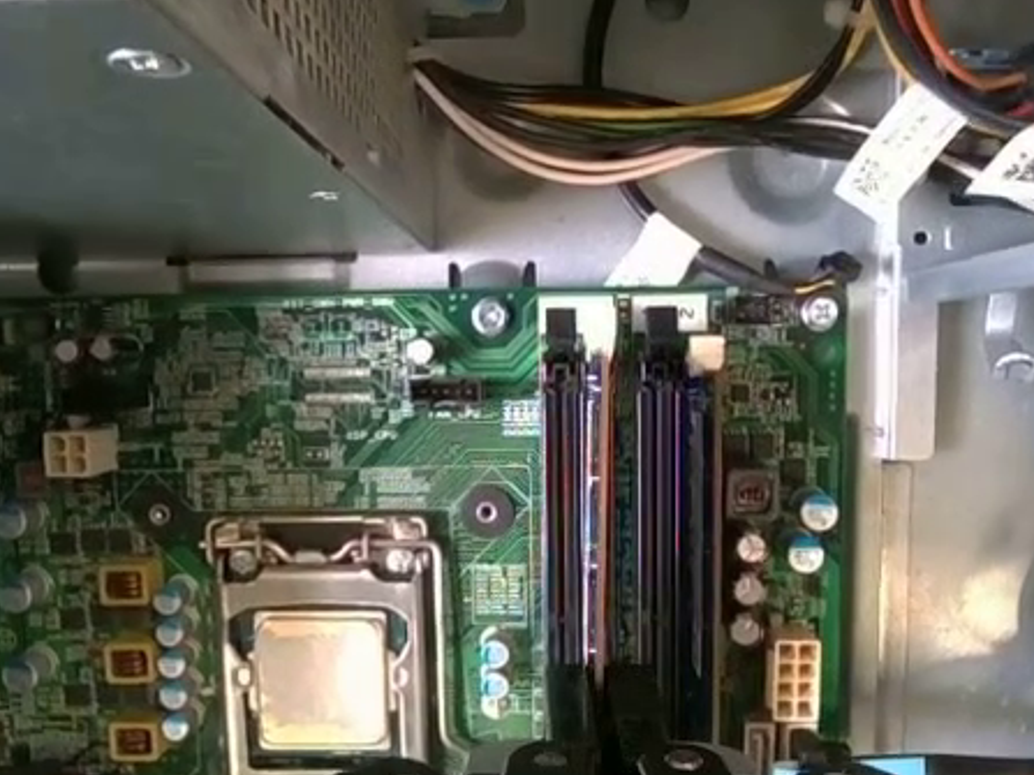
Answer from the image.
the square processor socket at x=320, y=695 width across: 31 mm.
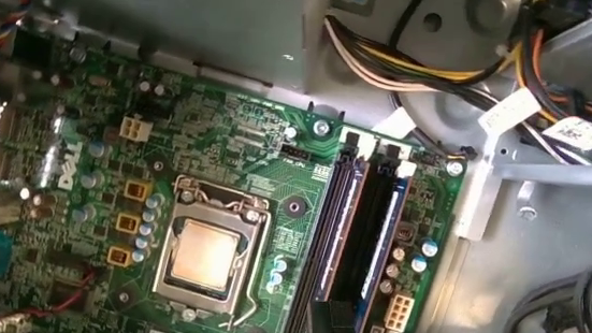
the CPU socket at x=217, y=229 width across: 50 mm.
